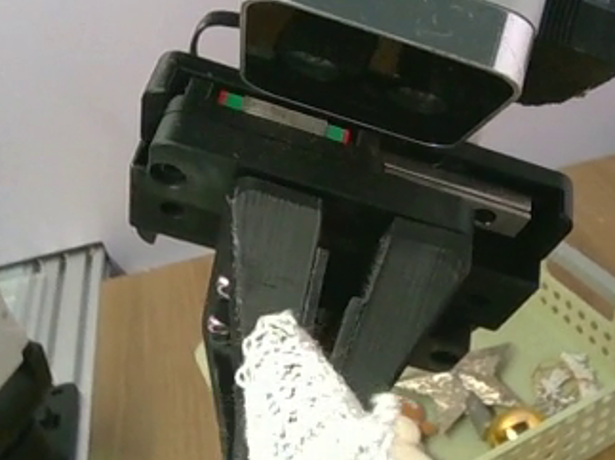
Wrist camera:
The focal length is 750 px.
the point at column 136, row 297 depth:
0.76 metres
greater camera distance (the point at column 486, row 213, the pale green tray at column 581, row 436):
The pale green tray at column 581, row 436
